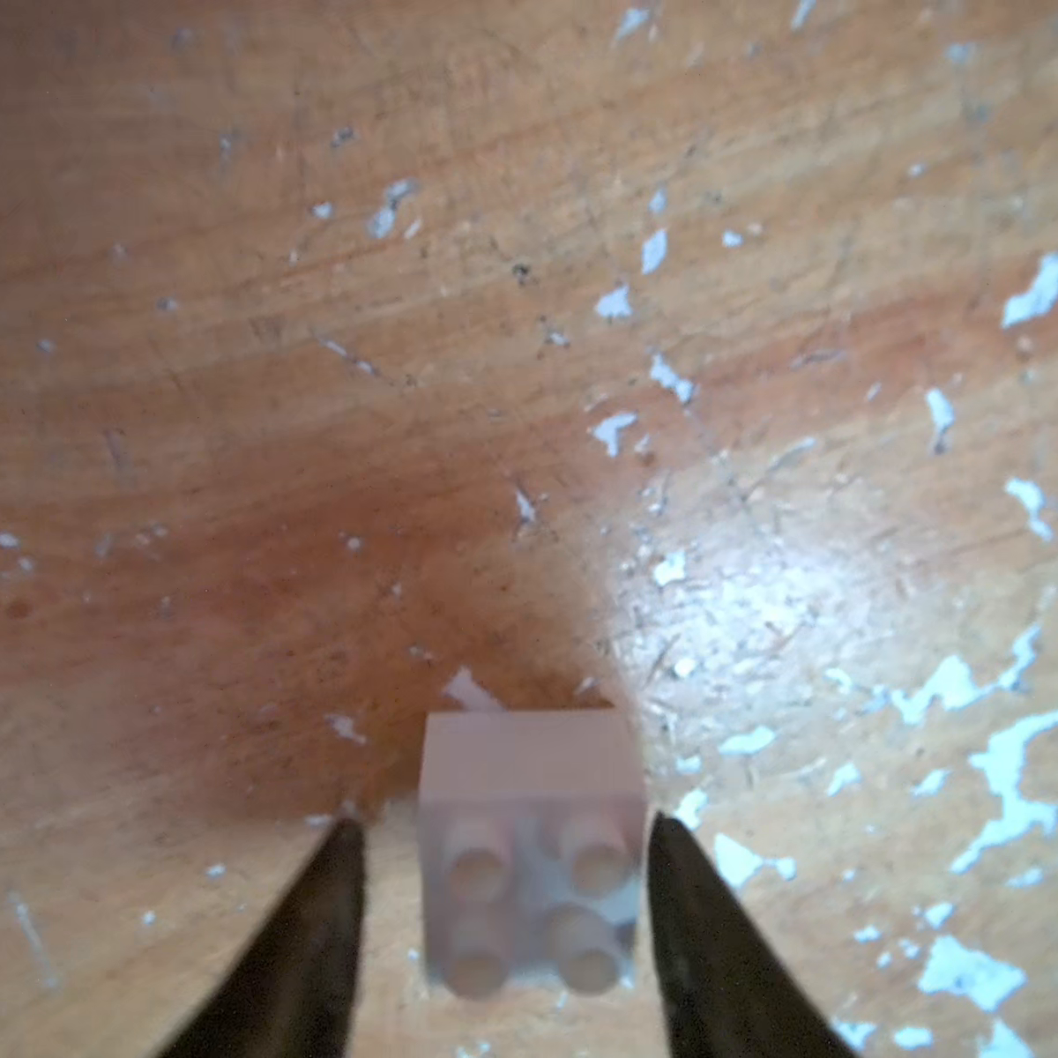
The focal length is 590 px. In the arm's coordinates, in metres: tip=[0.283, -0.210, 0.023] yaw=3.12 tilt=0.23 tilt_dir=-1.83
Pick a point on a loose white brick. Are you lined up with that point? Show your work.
Loose white brick: pixel (524, 880)
Going straight down, the gripper lands at: (497, 847)
Gap right in the image ≈ 0.003 m
Gap up in the image ≈ 0.005 m (measured in the arm's xy plane; from this camera angle, the point appears below the landing spot)
Image right, in the arm's axes = (cos(yaw), sin(yaw)) = (cos(3.12), sin(3.12)) = (-1.000, 0.022)
Image up, in the arm's axes = (-sin(yaw), cos(yaw)) = (-0.022, -1.000)
Move = gap right × image right + gap up × image up = 0.003 × (-1.000, 0.022) + 0.005 × (-0.022, -1.000) = (-0.003, -0.005) m
New position = tip + move = (0.283, -0.210) + (-0.003, -0.005) = (0.280, -0.215) m
Length of the move = √((-0.003)² + (-0.005)²) = 0.006 m
Lined up (within 0.02 m)? 0.006 < 0.02, so yes
